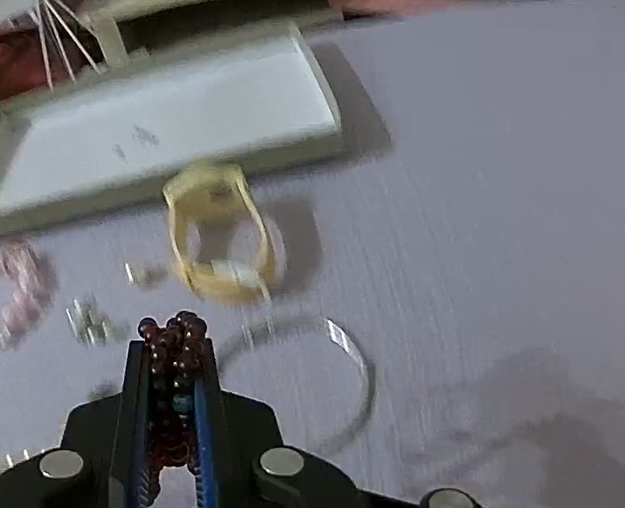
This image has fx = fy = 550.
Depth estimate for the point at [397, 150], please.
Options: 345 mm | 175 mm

345 mm

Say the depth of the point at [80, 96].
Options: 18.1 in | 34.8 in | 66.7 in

18.1 in

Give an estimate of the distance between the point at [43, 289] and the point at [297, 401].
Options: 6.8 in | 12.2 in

6.8 in

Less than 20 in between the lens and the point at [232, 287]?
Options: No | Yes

Yes

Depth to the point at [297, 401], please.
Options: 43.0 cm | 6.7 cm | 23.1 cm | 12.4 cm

23.1 cm

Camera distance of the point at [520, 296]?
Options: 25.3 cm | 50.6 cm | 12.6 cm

25.3 cm

